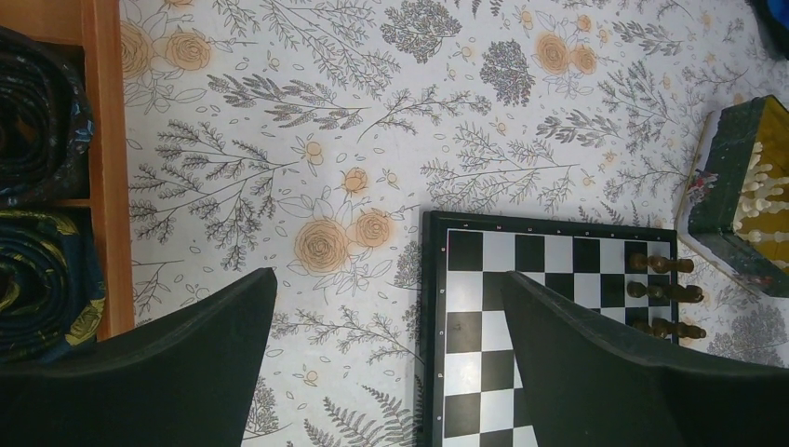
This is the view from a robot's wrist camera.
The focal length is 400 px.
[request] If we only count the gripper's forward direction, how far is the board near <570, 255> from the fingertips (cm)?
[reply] 12.8
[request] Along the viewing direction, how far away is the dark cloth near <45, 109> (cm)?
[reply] 20.5
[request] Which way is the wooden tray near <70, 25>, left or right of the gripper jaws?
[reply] left
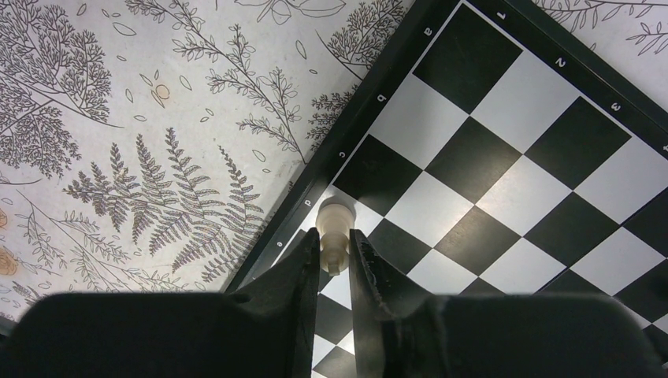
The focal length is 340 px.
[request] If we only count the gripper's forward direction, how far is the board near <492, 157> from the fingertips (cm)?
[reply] 3.0
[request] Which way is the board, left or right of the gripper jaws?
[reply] right
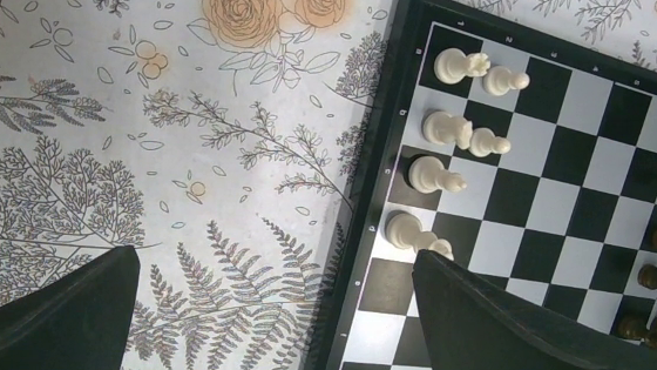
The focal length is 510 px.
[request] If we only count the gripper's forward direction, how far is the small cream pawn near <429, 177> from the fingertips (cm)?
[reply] 9.6
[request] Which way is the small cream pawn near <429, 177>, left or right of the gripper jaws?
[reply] right
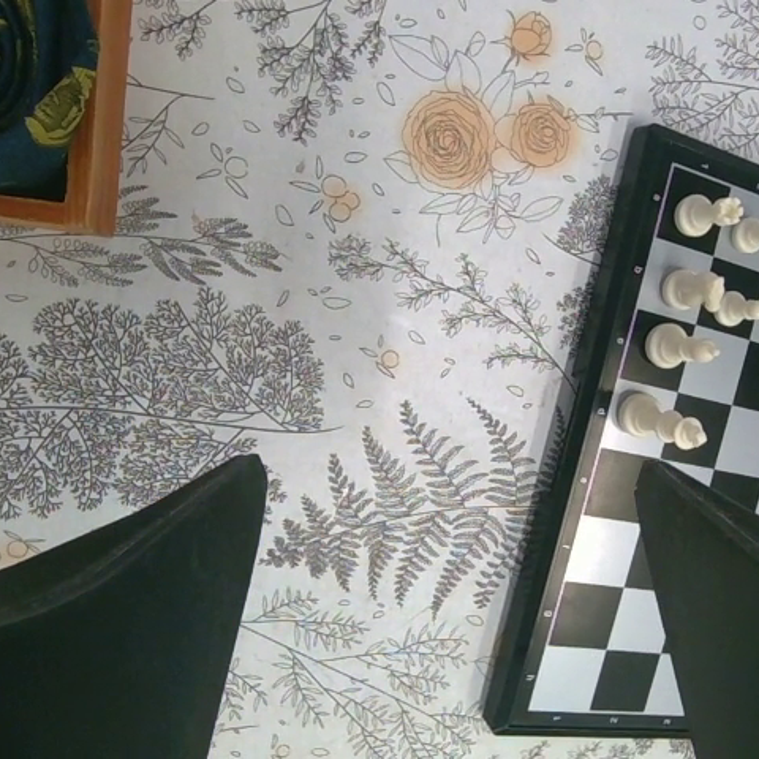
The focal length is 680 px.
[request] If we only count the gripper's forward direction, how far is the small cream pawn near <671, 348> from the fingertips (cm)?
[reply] 12.0
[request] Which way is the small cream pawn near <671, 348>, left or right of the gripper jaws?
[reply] right
